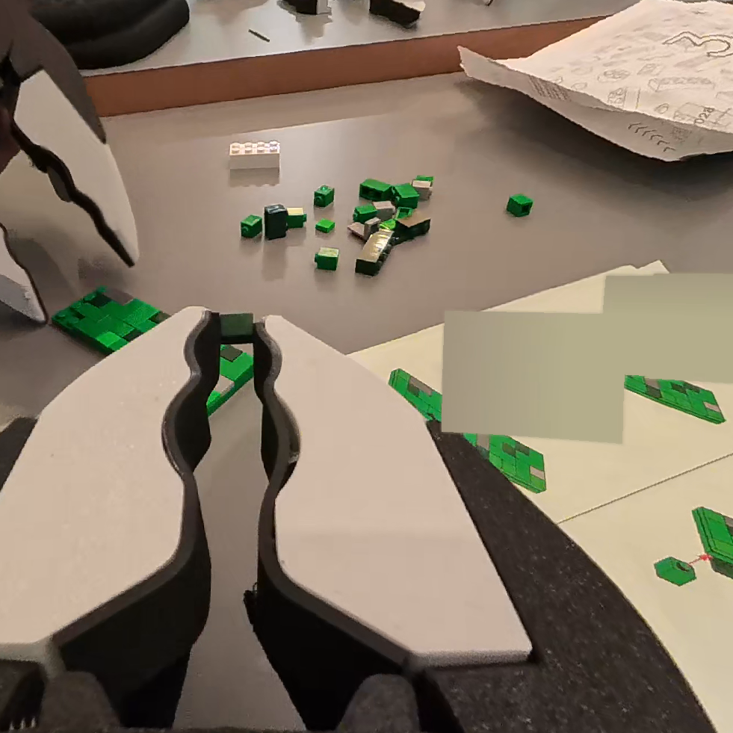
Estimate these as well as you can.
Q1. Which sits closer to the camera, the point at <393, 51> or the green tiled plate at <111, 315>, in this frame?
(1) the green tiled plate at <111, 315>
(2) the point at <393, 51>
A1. (1) the green tiled plate at <111, 315>

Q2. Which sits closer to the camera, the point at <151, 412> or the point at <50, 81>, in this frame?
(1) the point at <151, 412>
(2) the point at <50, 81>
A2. (1) the point at <151, 412>

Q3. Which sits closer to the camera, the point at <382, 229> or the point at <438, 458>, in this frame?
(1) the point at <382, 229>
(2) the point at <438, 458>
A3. (2) the point at <438, 458>

